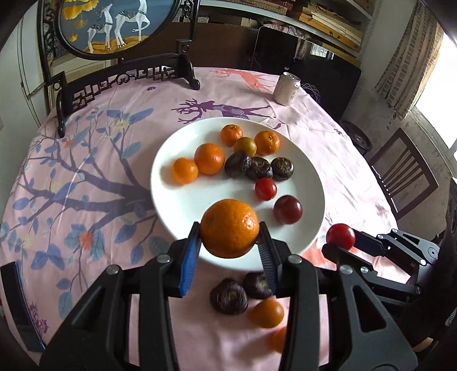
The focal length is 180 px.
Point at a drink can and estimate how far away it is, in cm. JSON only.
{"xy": [288, 85], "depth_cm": 40.6}
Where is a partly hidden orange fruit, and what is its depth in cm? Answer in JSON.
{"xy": [229, 226], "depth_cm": 10.0}
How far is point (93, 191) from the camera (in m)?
0.208
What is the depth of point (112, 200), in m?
0.207
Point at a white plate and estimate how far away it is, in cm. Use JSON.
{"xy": [180, 205], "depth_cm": 21.7}
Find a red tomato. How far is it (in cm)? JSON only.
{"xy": [340, 235], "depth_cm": 12.9}
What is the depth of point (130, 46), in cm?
27.4
